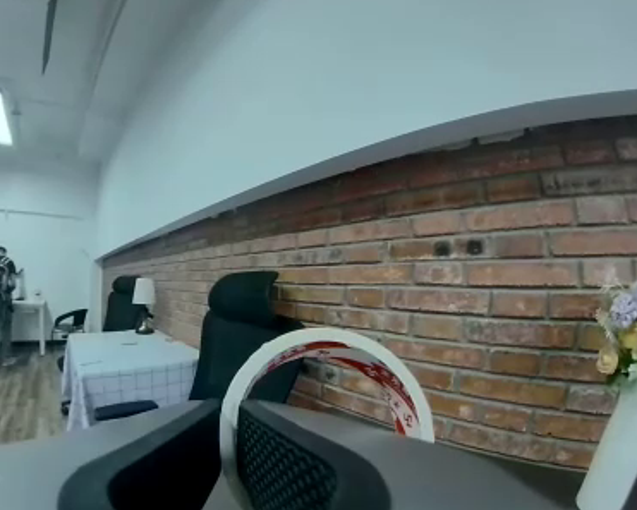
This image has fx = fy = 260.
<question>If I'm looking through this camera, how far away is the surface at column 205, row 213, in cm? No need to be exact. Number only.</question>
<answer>105</answer>
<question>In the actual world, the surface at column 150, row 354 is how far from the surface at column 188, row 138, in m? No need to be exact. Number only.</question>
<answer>1.10</answer>
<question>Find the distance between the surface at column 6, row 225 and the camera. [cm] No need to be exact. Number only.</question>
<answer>191</answer>
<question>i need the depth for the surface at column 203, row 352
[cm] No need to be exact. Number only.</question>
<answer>89</answer>
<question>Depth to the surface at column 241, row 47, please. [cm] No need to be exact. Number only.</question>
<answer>91</answer>
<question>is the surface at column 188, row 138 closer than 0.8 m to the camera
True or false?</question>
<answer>false</answer>
